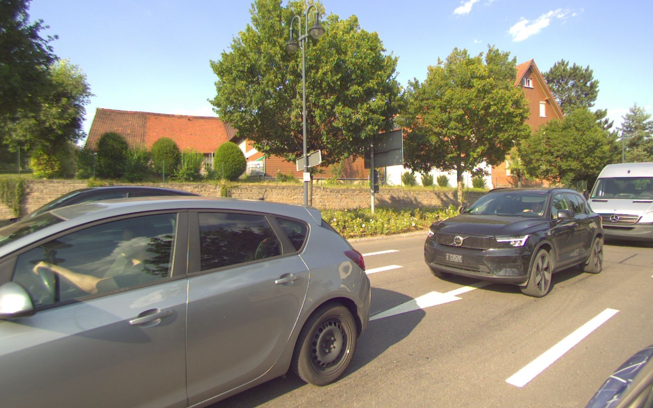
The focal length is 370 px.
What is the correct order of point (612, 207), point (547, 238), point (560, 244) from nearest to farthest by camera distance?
point (547, 238), point (560, 244), point (612, 207)

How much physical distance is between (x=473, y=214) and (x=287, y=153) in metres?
8.76

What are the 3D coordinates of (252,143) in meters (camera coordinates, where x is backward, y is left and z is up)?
(-16.03, 3.25, 2.56)

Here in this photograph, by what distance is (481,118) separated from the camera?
2021 centimetres

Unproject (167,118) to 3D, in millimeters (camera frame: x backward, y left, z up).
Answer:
(-41902, 18281, 9421)

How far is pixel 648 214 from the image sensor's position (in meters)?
10.3

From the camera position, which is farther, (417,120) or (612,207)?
(417,120)

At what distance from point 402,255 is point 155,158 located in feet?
58.6

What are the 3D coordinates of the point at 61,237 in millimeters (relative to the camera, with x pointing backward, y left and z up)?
(-1915, 1377, -164)

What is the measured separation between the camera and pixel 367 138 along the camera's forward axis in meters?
13.4

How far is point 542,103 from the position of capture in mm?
37463

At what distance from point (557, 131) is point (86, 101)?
1141 inches

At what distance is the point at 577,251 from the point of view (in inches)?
249

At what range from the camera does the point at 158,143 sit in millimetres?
21698

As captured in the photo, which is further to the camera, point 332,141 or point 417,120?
point 417,120

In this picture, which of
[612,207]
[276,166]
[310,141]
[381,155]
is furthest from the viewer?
[276,166]

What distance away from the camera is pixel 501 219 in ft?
18.7

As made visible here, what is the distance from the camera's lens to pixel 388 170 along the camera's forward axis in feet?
101

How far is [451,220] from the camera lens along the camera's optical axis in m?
6.01

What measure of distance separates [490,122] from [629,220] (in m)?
8.23

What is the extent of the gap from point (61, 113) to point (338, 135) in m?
14.8

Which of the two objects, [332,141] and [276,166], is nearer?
[332,141]

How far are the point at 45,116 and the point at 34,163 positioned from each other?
3733 millimetres
